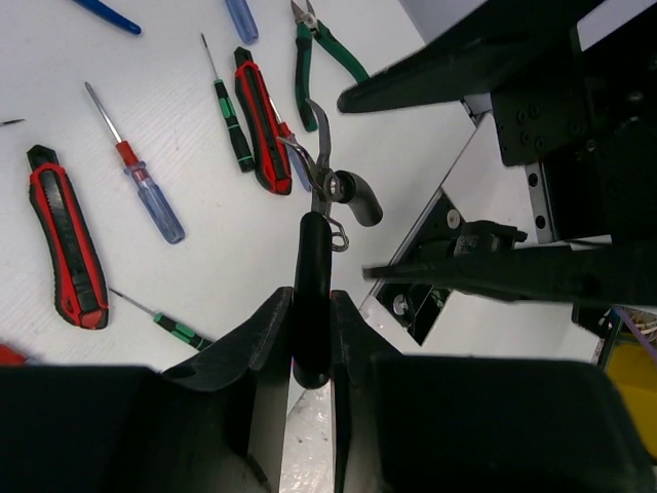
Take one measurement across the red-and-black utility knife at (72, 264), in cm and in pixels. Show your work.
True size ≈ 15.5 cm
Opposite edges: (45, 147), (88, 329)
Apparent size = √((88 - 45)² + (329 - 147)²) = 187 px
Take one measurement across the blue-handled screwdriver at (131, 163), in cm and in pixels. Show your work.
True size ≈ 15.8 cm
Opposite edges: (85, 85), (178, 242)
Apparent size = √((178 - 85)² + (242 - 85)²) = 182 px
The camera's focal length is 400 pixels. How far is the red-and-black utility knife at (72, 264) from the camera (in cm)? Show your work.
Distance = focal length · true size / apparent size = 400 · 15.5 / 187 = 33.2 cm
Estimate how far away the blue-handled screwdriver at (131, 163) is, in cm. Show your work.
Distance = focal length · true size / apparent size = 400 · 15.8 / 182 = 34.7 cm
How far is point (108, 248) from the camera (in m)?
0.361
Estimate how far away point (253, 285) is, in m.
0.439
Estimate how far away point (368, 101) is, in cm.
15.6
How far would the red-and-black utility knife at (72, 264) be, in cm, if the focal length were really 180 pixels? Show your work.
Distance = focal length · true size / apparent size = 180 · 15.5 / 187 = 14.9 cm
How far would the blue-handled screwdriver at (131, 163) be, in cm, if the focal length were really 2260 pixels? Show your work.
Distance = focal length · true size / apparent size = 2260 · 15.8 / 182 = 196.2 cm
